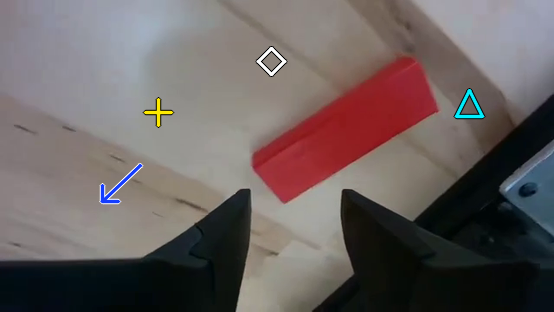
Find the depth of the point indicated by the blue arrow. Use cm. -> about 16.3 centimeters
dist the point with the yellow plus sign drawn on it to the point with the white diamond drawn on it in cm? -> about 6.1 centimeters
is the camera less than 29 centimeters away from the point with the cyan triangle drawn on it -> yep
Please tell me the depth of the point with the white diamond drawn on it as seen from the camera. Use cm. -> about 13.2 centimeters
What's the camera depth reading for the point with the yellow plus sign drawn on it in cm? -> about 14.0 centimeters
